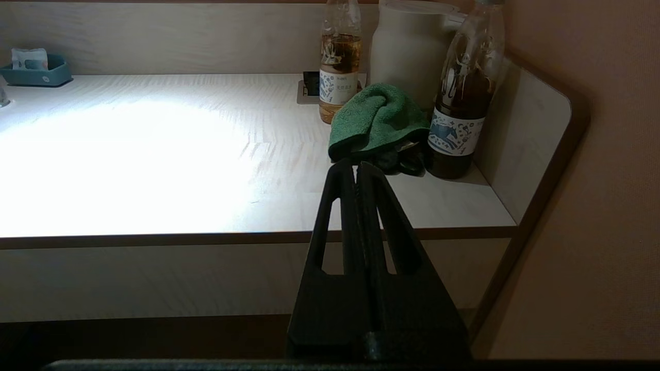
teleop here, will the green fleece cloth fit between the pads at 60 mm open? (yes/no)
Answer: No.
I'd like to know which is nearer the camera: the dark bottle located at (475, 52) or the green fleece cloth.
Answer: The dark bottle.
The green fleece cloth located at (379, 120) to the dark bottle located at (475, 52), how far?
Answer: Roughly 155 mm.
